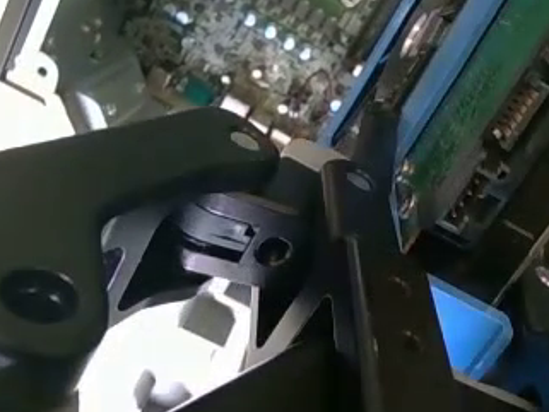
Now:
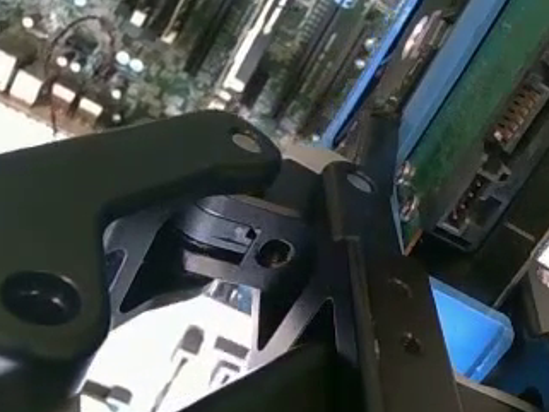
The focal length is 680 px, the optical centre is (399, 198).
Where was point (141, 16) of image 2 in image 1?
[359, 69]
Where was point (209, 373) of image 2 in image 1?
hidden
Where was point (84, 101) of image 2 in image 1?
hidden
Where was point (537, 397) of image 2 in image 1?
on the gripper
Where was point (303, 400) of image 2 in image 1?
on the gripper
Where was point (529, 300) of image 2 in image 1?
on the gripper
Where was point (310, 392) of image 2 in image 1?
on the gripper
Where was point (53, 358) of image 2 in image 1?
on the gripper
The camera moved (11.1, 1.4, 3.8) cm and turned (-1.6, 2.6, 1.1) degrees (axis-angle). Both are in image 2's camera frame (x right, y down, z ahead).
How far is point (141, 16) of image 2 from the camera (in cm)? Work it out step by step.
In image 1: (359, 69)
Lens distortion: small
Without the rotation = (359, 69) rotated by (1.6, -2.6, -1.1) degrees = (325, 50)
Shift in x = 325 - 141 = 184 px
Pixels from centre = 325 - 399 = -74 px
Depth = (focal length * move right - pixels from centre * move ahead) / shift = (680 * 11.1 - (-74) * 3.8) / 184 = (7548 - (-281.2)) / 184 = 7829.2 / 184 = 42.5 cm
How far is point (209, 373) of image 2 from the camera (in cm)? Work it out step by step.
In image 1: hidden, so can't triangulate
Depth ≈ 56.1 cm
